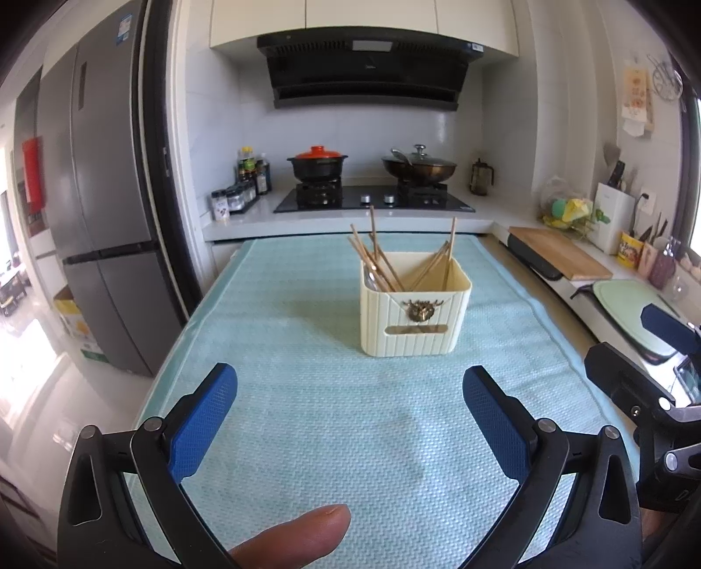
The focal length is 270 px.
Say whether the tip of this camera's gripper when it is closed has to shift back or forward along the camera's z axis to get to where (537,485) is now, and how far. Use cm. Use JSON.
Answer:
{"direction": "back", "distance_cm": 8.8}

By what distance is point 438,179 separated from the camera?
3.216ft

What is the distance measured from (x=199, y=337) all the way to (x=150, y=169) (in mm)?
620

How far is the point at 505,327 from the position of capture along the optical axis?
46.8 centimetres

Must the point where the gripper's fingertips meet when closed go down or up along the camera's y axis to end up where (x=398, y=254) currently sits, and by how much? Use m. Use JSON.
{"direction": "up", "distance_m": 0.095}

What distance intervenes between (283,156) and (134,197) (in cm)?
77.3

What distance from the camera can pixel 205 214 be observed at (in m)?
0.85

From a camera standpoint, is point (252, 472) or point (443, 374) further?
point (443, 374)

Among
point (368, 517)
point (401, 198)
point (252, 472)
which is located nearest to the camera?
point (368, 517)

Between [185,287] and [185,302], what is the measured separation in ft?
0.24

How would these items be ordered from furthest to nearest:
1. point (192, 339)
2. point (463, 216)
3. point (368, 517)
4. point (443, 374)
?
point (463, 216), point (192, 339), point (443, 374), point (368, 517)

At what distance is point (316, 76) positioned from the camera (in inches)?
35.62

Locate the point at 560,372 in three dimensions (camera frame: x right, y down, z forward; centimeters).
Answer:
(37.5, 14.6, 35.2)

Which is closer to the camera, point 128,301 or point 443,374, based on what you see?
point 443,374

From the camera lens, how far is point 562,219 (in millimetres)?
749

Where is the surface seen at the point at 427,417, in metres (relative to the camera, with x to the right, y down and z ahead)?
(0.106, 0.171, 0.322)

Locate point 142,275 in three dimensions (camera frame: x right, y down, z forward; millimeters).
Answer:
(-816, -55, 849)

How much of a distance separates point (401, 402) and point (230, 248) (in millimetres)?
788

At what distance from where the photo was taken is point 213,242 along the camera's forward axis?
87.7 centimetres

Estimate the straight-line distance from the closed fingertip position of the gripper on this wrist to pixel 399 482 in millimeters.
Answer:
226

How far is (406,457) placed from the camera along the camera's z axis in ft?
0.90

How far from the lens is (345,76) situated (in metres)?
0.91

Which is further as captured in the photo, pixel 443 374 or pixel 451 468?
pixel 443 374

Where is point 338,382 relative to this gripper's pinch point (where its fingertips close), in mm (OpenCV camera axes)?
(-15, 102, 254)

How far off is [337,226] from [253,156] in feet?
2.30

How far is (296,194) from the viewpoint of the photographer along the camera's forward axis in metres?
1.14

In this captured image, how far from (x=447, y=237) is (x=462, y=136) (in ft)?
2.58
